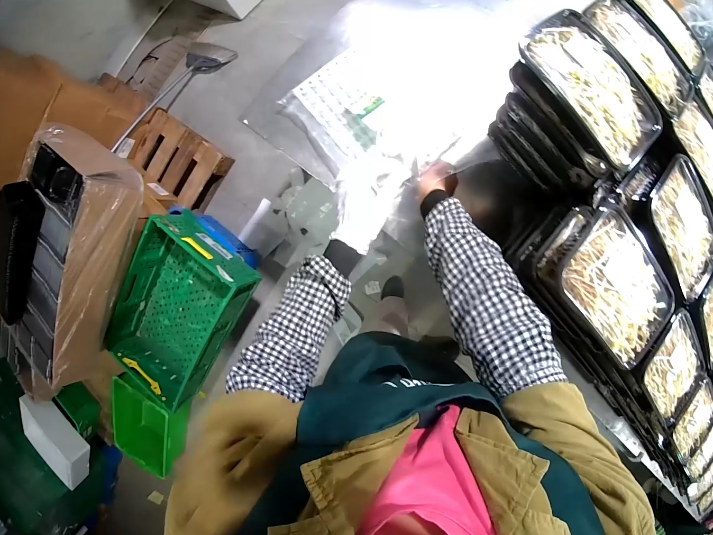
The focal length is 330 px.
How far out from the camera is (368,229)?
0.436m

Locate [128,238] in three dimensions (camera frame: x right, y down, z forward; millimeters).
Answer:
(-704, -94, 825)

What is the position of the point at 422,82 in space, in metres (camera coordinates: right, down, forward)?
(0.115, -0.345, 0.529)

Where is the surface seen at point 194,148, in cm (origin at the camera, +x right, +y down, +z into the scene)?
(-74.1, -54.0, 128.2)

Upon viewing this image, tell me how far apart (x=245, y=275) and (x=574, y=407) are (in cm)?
96.2

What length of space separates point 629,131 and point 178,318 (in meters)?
1.418

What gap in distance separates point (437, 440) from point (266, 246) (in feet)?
4.256

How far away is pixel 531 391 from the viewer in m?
0.247

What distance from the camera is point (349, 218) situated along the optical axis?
431 millimetres

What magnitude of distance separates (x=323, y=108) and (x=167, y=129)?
3.834 feet

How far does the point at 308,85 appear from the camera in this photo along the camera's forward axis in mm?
553

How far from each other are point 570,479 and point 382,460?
0.466 feet

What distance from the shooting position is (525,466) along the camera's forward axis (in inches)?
6.52

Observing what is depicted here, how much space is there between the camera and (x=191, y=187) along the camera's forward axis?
4.245 ft

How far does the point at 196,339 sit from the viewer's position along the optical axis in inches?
45.97

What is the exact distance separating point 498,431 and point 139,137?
5.875ft

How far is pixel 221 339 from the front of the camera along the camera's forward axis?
1085 mm

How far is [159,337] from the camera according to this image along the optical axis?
1.187 metres
